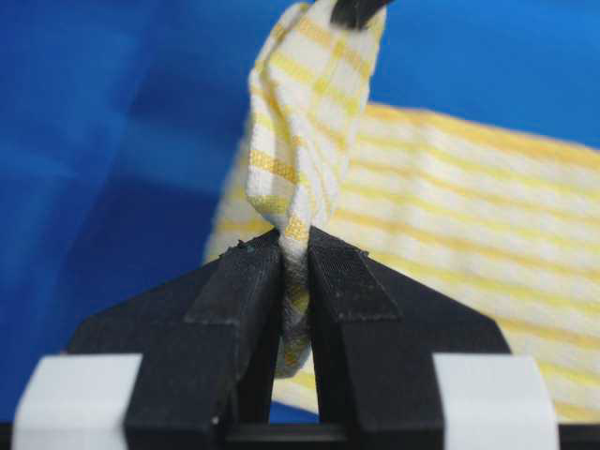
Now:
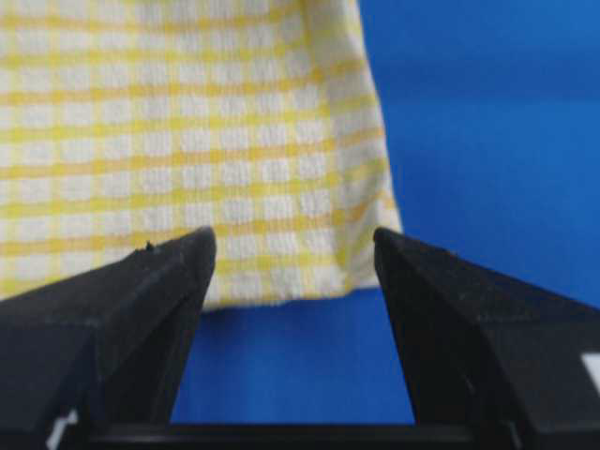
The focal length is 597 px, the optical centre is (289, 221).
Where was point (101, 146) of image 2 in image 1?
out of view
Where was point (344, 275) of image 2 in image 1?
out of view
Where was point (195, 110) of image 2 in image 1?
out of view
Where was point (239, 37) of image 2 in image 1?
out of view
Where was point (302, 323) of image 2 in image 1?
out of view
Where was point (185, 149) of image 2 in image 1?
out of view
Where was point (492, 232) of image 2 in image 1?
out of view
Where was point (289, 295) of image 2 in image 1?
out of view
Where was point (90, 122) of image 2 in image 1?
out of view
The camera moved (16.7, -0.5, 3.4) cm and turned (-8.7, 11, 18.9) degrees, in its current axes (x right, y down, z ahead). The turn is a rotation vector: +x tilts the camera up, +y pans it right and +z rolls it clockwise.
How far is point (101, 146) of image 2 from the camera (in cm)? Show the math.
Same point in image 1: out of view, so can't triangulate
Depth ≈ 20.5 cm
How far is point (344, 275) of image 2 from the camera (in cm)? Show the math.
Same point in image 1: out of view, so can't triangulate
Depth ≈ 19.7 cm
